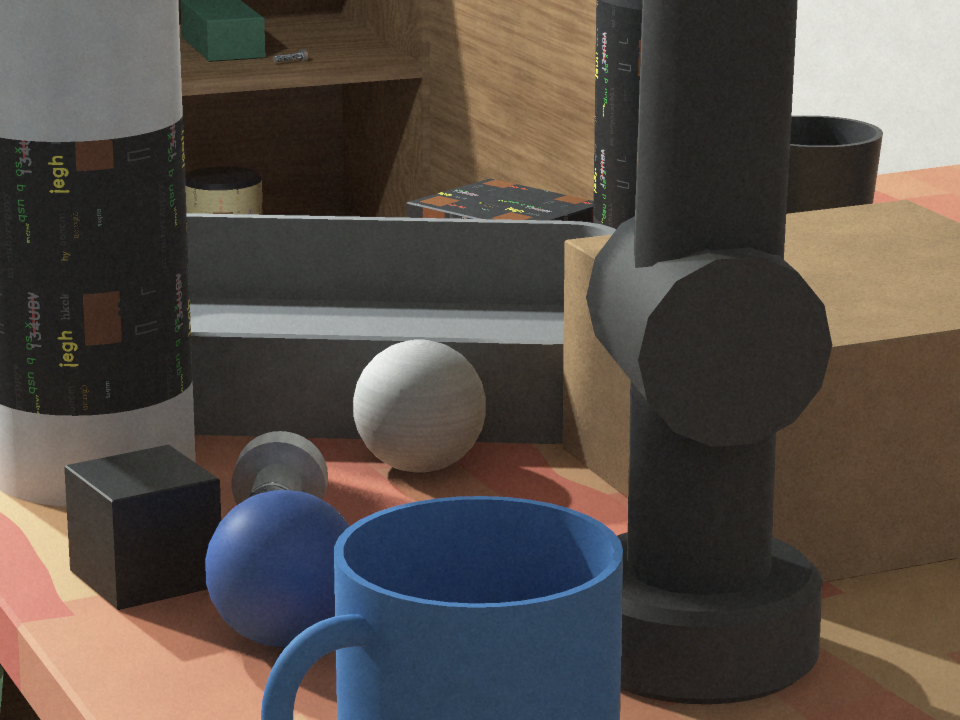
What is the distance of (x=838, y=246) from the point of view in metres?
1.10

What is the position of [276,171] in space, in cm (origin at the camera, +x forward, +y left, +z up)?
(262.0, 20.5, 18.9)

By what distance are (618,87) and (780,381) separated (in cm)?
46.5

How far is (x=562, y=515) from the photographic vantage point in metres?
0.86

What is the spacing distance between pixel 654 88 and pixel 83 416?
1.056ft

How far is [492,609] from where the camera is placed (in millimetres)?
785

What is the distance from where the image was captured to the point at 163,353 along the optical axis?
1078 mm

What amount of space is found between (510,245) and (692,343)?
472mm

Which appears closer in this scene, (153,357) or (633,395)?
(633,395)

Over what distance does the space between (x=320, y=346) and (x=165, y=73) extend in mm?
156

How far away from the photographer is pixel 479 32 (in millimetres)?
2256

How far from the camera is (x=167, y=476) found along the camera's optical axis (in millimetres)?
989

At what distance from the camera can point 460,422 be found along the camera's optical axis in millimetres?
1093

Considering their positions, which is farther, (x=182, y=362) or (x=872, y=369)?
(x=182, y=362)

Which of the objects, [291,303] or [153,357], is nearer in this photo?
[153,357]

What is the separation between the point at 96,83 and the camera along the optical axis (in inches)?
40.43

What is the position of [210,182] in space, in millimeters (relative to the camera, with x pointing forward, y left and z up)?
(2390, 247, 163)
